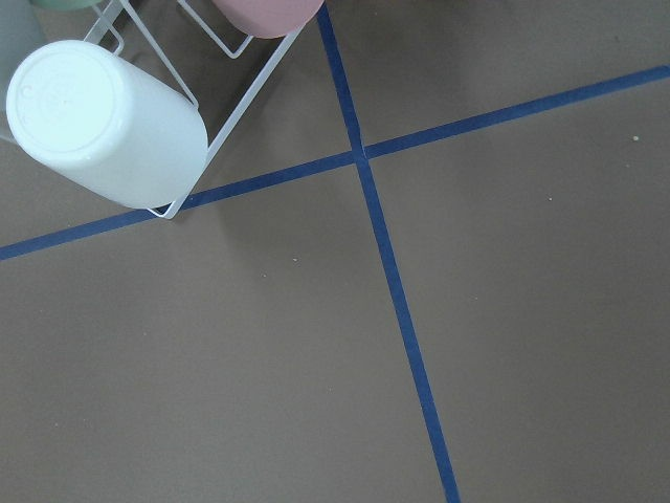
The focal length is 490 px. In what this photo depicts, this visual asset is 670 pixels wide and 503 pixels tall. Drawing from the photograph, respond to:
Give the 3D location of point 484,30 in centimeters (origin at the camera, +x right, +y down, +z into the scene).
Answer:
(11.1, -16.7, 36.3)

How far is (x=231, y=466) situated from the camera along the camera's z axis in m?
0.36

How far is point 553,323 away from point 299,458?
0.21 meters

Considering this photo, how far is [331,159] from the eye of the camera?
0.37m

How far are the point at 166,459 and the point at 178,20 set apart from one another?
33.4cm

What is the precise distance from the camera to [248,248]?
1.205 ft

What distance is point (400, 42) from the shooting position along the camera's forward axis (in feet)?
1.20

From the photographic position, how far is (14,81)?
0.695 ft

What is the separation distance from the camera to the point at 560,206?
0.36 metres

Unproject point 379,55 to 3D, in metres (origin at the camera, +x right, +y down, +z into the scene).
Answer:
(0.033, -0.150, 0.366)

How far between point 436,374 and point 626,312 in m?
0.14

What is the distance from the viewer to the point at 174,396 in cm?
36.7

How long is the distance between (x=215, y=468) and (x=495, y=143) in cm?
31.9

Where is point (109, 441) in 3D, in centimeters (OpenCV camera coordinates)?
(-17.1, 14.2, 36.8)

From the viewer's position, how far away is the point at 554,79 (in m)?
0.36

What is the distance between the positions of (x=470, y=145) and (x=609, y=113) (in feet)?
0.34

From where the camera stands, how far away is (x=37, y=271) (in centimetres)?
37.5

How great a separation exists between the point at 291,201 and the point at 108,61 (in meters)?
0.17
